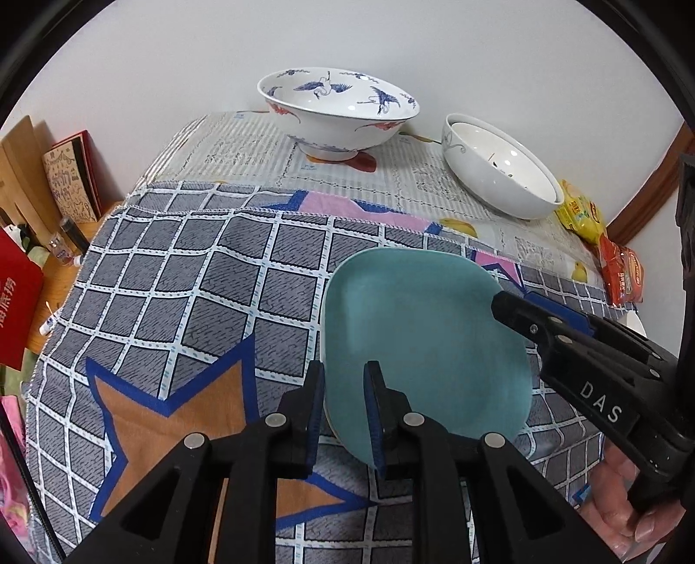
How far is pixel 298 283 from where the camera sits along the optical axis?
0.625 ft

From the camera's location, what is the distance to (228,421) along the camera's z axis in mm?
129

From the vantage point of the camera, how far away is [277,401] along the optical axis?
0.15m

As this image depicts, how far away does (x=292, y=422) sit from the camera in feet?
0.25

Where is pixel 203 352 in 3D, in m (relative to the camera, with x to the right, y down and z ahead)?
(-0.084, 0.030, 0.142)

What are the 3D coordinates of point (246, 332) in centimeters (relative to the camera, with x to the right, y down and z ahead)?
(-6.2, 2.0, 16.4)

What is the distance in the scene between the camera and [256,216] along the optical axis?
20.4cm

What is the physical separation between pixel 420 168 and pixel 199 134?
30.2 cm

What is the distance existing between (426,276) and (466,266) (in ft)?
0.11

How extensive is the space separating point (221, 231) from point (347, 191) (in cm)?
13.2

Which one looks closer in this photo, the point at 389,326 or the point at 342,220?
the point at 389,326

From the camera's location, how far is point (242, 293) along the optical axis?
0.17 m

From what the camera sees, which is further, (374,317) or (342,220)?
(342,220)

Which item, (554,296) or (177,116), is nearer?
(554,296)

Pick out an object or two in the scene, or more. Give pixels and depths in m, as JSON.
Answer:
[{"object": "teal square plate", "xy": [426, 343], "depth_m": 0.175}]

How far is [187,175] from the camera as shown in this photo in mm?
231

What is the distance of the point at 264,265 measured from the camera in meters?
0.19

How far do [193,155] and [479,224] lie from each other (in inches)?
13.53
